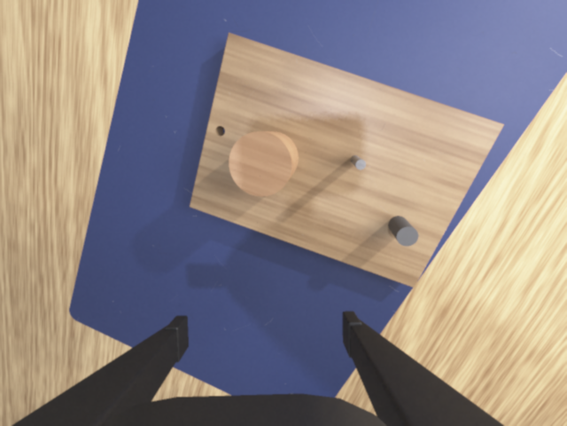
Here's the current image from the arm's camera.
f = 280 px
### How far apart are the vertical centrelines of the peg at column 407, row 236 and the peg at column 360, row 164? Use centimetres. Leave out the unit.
6

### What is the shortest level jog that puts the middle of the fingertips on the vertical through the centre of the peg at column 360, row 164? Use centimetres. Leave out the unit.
9

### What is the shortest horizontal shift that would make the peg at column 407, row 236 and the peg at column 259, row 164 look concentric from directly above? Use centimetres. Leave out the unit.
10

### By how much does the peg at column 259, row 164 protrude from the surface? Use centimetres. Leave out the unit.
4

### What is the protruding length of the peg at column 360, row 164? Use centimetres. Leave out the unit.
3

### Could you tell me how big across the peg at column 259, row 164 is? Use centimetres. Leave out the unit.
4

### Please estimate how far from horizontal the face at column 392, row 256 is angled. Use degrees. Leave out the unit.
0

